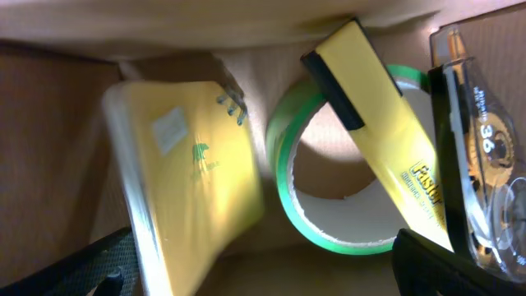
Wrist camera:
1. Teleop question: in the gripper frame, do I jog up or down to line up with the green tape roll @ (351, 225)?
down
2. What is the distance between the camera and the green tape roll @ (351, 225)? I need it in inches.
5.4
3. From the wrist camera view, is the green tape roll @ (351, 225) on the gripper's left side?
no
